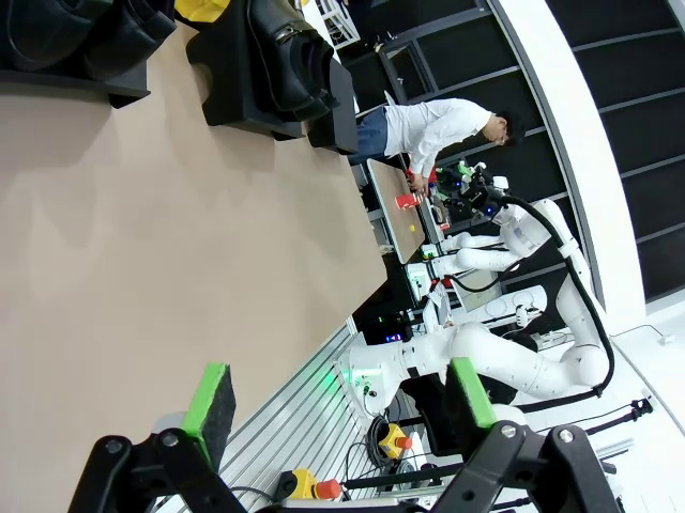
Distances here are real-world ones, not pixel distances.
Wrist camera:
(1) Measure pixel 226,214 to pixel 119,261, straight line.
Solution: Around 208 mm.
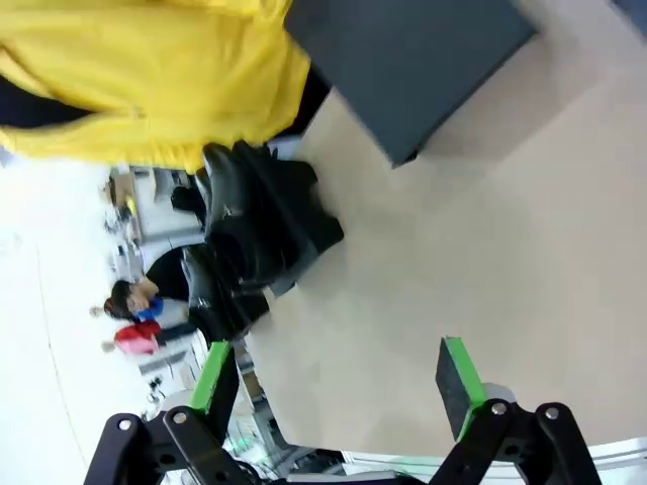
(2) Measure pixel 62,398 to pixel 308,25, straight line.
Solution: Around 5069 mm.
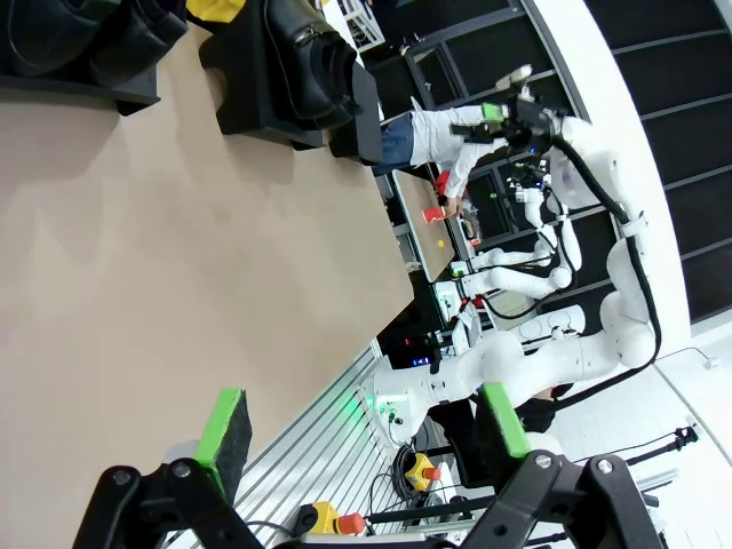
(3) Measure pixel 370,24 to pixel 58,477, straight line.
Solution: Around 4320 mm.
